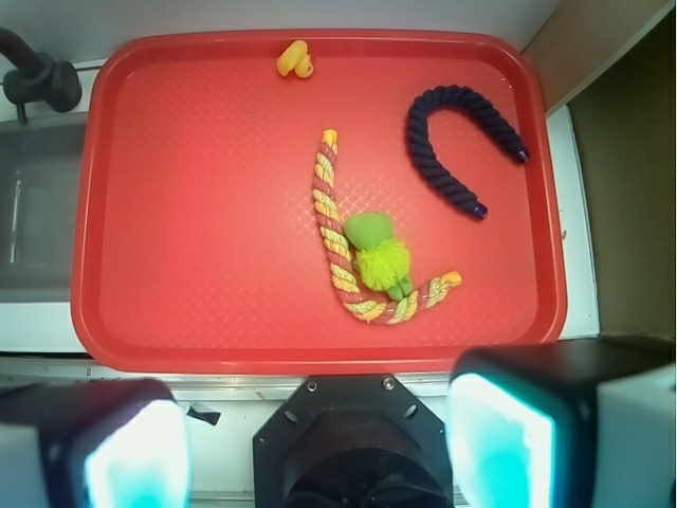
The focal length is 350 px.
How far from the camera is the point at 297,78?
31.7 cm

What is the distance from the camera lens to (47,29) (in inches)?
11.36

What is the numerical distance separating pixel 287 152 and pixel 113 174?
0.514 feet

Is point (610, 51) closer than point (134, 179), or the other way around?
point (610, 51)

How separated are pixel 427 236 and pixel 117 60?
328 millimetres

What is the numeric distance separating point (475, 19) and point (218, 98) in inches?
9.65

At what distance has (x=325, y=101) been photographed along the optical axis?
1.033 ft

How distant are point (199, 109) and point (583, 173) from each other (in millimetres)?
367

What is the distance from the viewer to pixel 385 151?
0.311 m

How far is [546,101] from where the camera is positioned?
309mm

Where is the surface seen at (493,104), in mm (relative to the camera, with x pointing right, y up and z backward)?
(163, 147, -320)

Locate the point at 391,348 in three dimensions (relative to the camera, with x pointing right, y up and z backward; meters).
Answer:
(0.059, -0.075, -0.290)

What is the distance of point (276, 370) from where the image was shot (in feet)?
0.905

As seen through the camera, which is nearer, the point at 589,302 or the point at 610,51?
the point at 610,51

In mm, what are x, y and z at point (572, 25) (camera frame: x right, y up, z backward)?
(210, 195, -263)

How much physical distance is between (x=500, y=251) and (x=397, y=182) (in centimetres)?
11.0

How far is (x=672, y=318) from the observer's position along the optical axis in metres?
0.232

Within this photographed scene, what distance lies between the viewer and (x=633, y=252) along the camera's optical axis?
0.269m

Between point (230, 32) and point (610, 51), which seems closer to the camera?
point (610, 51)

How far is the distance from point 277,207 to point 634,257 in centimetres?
30.2

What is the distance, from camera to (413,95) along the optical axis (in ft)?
1.044
